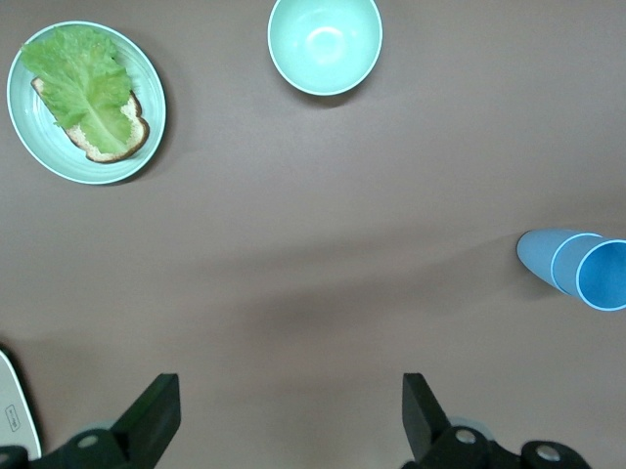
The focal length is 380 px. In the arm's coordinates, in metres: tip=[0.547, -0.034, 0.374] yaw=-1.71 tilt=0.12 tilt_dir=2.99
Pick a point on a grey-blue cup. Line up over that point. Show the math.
Grey-blue cup: at (581, 263)
Spot straight below the gripper: (309, 227)
Gap right in the picture ≈ 0.294 m
Gap up in the picture ≈ -0.020 m
Picture right, in the arm's axes = (cos(yaw), sin(yaw)) = (cos(-1.71), sin(-1.71)) = (-0.139, -0.990)
Picture up, in the arm's axes = (-sin(yaw), cos(yaw)) = (0.990, -0.139)
Move = gap right × picture right + gap up × picture up = 0.294 × (-0.139, -0.990) + (-0.020) × (0.990, -0.139) = (-0.061, -0.288) m
Target = tip + move = (0.547, -0.034) + (-0.061, -0.288) = (0.486, -0.322) m
Distance to move = √((-0.061)² + (-0.288)²) = 0.294 m
Lined up to begin with (within 0.02 m)? 0.294 ≥ 0.02, so no
